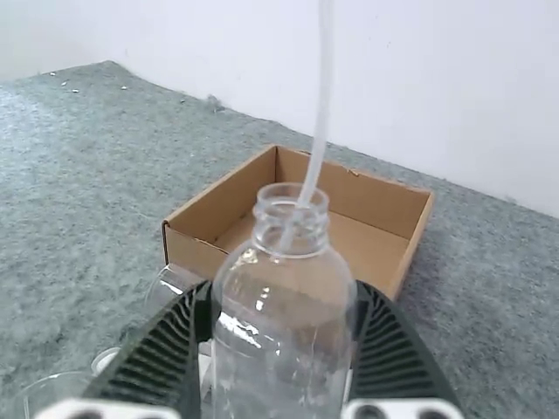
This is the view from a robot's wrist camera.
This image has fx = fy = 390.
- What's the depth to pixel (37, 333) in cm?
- 24.3 cm
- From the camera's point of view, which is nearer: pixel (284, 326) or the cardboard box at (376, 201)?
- pixel (284, 326)
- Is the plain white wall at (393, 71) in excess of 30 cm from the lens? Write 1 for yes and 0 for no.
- 1
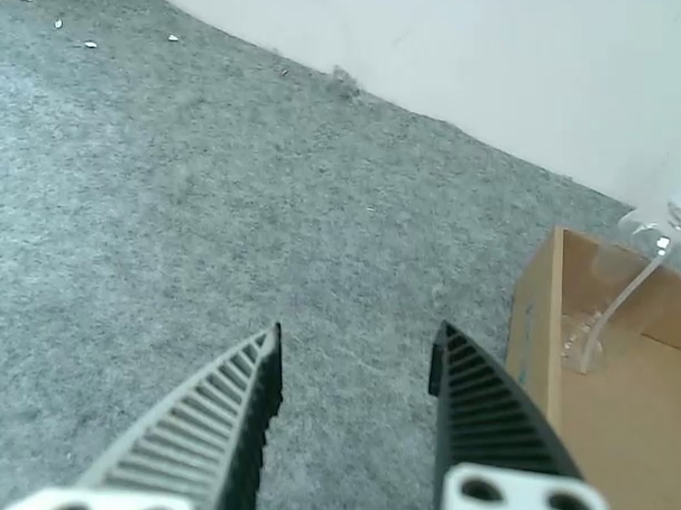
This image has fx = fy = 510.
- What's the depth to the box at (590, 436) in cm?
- 25.3 cm
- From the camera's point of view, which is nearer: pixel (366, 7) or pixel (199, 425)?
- pixel (199, 425)
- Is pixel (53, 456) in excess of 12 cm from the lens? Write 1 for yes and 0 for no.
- 1
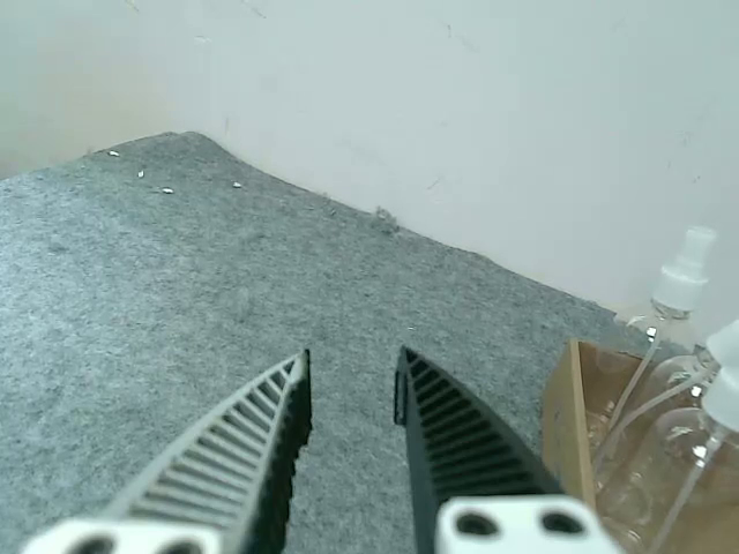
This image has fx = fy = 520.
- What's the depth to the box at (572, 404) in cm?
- 26.4 cm
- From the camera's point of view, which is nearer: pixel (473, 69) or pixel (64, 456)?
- pixel (64, 456)
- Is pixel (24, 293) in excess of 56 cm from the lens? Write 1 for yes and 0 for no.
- 0
